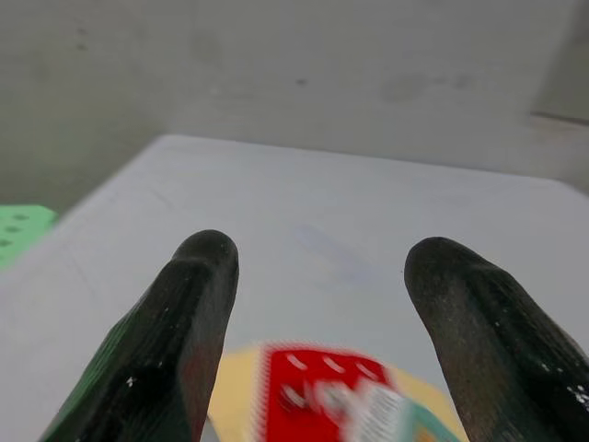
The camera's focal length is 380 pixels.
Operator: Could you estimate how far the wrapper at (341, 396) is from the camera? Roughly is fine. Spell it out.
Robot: twenty centimetres
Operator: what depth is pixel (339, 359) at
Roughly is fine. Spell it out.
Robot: twenty-three centimetres
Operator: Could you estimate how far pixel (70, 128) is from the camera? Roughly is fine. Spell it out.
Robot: eighty-four centimetres
